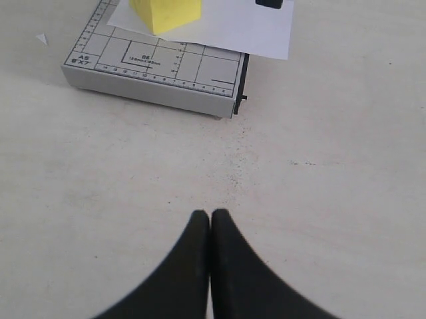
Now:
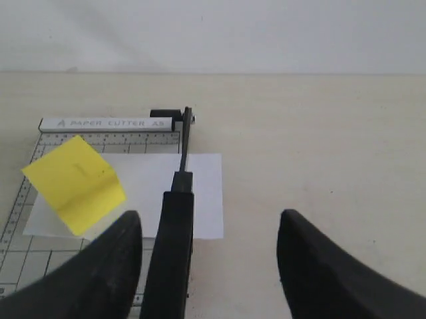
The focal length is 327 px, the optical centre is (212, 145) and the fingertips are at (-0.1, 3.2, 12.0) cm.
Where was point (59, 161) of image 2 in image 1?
out of view
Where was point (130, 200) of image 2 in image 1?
[203, 20]
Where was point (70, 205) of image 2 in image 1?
out of view
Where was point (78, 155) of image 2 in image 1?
out of view
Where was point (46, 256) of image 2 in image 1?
[126, 43]
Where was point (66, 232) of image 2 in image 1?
[144, 31]
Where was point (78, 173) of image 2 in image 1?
out of view
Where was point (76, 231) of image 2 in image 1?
[155, 30]
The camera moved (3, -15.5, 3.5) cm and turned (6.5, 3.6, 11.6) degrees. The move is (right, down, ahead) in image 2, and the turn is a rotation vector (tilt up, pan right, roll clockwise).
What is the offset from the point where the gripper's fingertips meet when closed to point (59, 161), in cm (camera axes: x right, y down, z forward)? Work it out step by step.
In image 1: out of view, so can't triangulate
Depth ≈ 31.9 cm
Right of the camera ≈ -14.7 cm
Down from the camera ≈ 1.6 cm
From the fingertips = (right, down, depth) − fingertips = (-14.7, 1.6, 31.9) − (-0.1, 3.2, 12.0) = (-14.6, -1.6, 19.9) cm
If I closed now, would that point be between the fingertips? no
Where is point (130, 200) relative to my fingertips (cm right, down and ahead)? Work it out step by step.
In image 1: (203, 20)
Lens distortion: small
With the camera's turn undone = (203, 20) rotated by (-6.5, -3.6, -11.6) degrees = (163, 66)
Shift in y = 66 − 200 = -134 px
Pixels from centre = 66 − 145 = -79 px
Depth = (focal length × move down − pixels from centre × move ahead) / shift = (327 × (-15.5) − (-79) × 3.5) / (-134) = (-5068.5 − (-276.5)) / (-134) = -4792 / (-134) = 35.8 cm
Right of the camera = (x − centre x) × depth / focal length = (130 − 212) × 35.8 / 327 = -9.0 cm
Down from the camera = (y − centre y) × depth / focal length = (200 − 145) × 35.8 / 327 = 6.0 cm
From the fingertips = (right, down, depth) − fingertips = (-9.0, 6.0, 35.8) − (-0.1, 3.2, 12.0) = (-8.9, 2.8, 23.8) cm
If I closed now, would that point be between the fingertips? no
